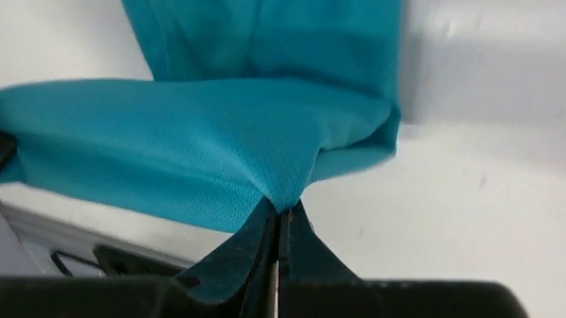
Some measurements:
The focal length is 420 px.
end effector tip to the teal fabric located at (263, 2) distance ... 14.8 cm
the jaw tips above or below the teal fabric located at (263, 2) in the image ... below
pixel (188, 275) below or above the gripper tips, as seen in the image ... below
